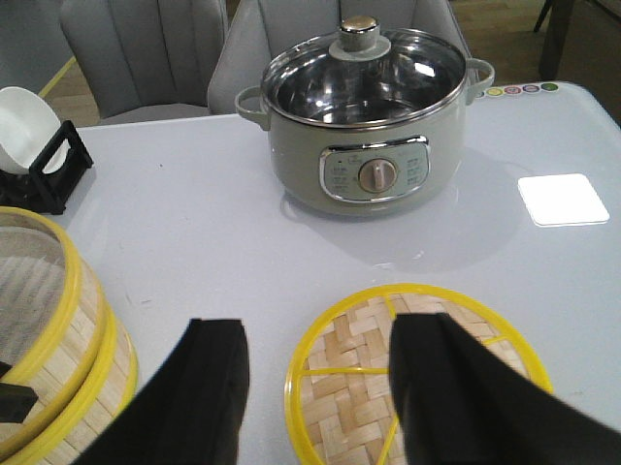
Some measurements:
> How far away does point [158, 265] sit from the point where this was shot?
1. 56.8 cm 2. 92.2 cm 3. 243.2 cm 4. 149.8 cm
1. 56.8 cm
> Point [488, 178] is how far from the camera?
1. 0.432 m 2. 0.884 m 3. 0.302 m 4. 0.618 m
4. 0.618 m
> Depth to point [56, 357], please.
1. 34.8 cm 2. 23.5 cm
1. 34.8 cm
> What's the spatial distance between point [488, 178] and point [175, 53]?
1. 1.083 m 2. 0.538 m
1. 1.083 m
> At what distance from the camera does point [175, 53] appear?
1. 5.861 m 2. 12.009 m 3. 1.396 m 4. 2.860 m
3. 1.396 m
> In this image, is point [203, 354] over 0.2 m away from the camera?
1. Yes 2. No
2. No
